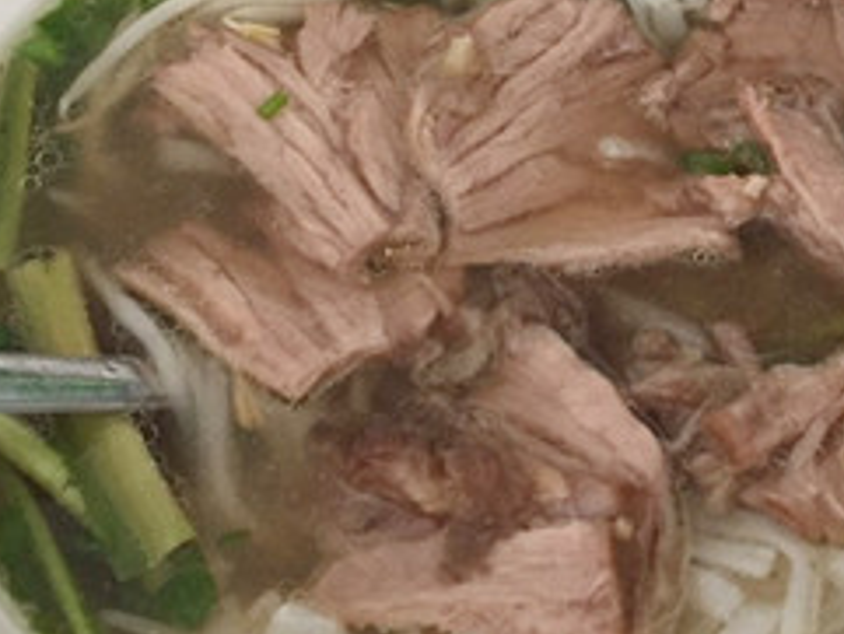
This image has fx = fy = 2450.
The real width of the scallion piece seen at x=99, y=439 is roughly 0.9 cm.
